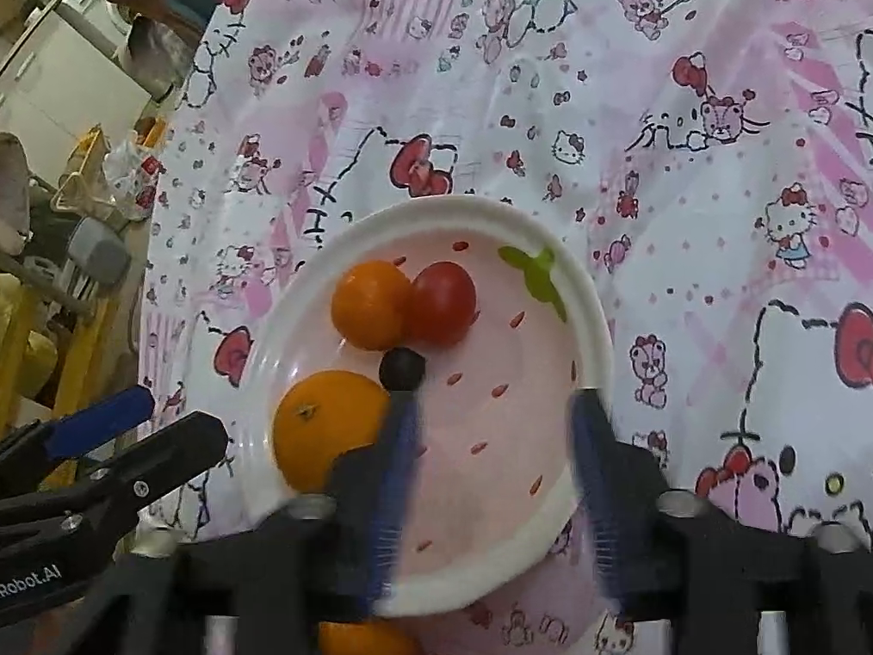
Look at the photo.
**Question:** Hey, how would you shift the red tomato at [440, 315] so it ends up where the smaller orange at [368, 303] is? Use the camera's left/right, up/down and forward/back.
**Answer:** 0.034 m to the left, then 0.005 m up, then 0.006 m forward

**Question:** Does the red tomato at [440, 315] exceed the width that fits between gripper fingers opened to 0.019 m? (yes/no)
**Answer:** Yes

